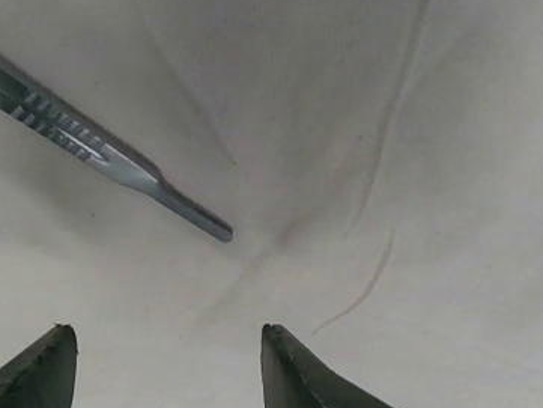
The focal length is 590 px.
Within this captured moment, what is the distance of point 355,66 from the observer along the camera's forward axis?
119 millimetres

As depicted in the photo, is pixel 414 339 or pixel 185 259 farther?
pixel 414 339

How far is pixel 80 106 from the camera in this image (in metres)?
0.122

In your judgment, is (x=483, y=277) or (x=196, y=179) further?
(x=483, y=277)

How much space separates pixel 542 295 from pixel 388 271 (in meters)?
0.052

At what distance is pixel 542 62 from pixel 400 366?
0.137 metres

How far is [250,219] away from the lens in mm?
154

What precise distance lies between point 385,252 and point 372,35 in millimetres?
71

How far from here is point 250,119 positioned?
128 mm

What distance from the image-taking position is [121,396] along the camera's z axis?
243 mm

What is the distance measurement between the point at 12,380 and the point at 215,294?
0.286 ft

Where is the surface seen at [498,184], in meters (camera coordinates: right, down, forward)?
(0.054, -0.004, 0.148)

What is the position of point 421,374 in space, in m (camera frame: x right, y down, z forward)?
(0.058, 0.066, 0.231)

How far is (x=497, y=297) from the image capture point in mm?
189

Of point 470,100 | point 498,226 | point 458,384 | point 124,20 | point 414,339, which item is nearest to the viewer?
point 124,20

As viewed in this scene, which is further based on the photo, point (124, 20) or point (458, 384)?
point (458, 384)

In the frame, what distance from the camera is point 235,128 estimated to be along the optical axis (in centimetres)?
12.9

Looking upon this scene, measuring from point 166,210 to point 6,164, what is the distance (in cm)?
4.0

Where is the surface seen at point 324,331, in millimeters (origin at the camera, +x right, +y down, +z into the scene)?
(18, 44, 202)

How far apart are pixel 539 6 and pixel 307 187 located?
0.197 ft

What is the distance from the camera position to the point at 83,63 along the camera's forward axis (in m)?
0.114

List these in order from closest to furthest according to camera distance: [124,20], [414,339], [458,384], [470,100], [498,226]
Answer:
1. [124,20]
2. [470,100]
3. [498,226]
4. [414,339]
5. [458,384]

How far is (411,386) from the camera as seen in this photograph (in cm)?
24.0
